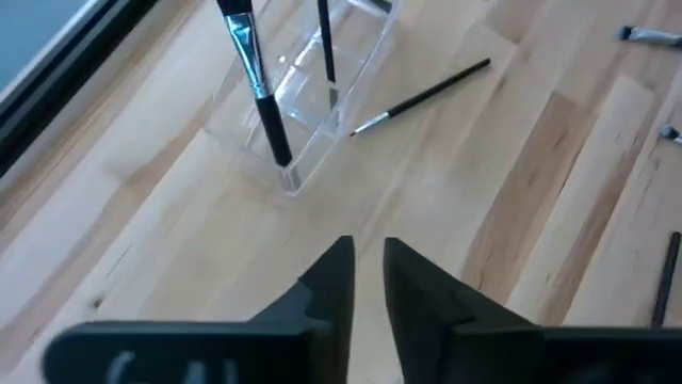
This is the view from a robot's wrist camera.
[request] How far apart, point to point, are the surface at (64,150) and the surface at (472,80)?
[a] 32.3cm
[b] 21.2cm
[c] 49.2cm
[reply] a
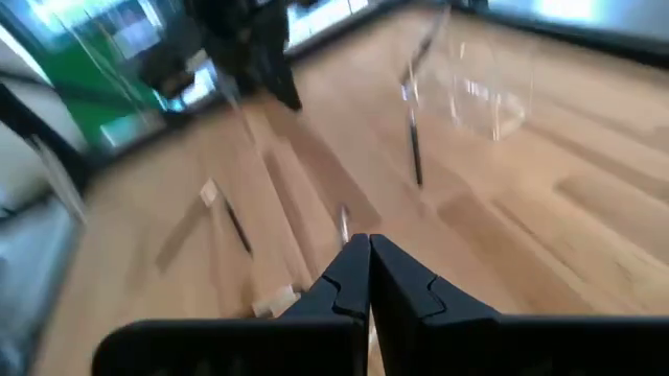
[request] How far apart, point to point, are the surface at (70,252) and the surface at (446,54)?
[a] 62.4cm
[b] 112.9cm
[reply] a
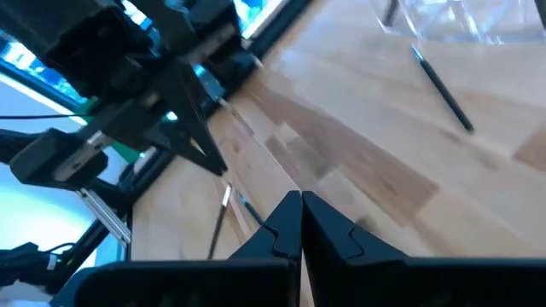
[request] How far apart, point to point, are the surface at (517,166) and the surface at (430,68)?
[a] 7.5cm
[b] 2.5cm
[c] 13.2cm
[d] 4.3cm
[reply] c
